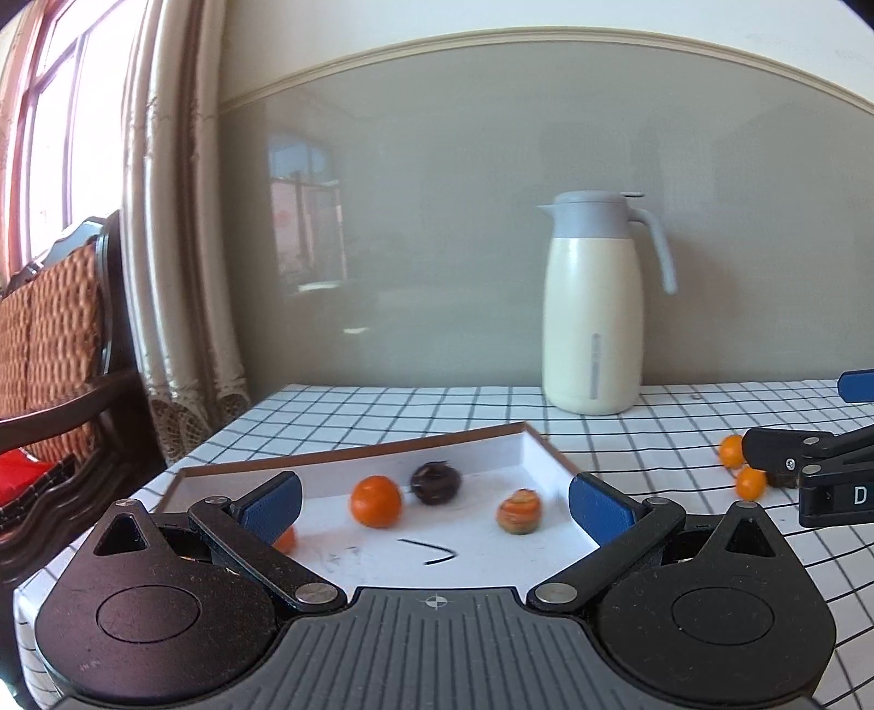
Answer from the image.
If you stuck a marker halfway between the cream thermos jug and the dark fruit near (435, 481), which side of the marker would the cream thermos jug be on, left or right? right
If the cream thermos jug and the dark fruit near (435, 481) were packed in a box in reverse order from how the photo shows them, which side would the dark fruit near (435, 481) be on, right or left? right
If this image were a map with north pointing up, which of the dark fruit near (435, 481) or the cream thermos jug would lie further north? the cream thermos jug
